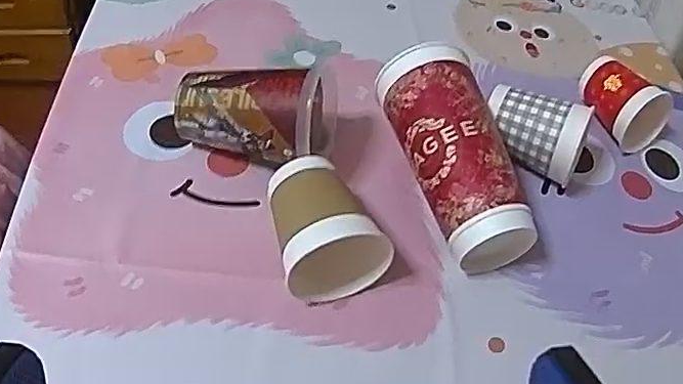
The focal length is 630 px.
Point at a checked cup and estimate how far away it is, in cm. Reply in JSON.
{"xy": [541, 127], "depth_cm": 50.0}
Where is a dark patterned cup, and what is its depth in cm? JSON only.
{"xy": [250, 114], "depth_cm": 47.4}
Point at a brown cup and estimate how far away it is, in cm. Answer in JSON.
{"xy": [324, 231], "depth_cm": 40.5}
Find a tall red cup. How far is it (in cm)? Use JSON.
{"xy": [454, 155], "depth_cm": 45.0}
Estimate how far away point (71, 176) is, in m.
0.515
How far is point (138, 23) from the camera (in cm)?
66.1
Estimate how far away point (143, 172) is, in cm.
52.2
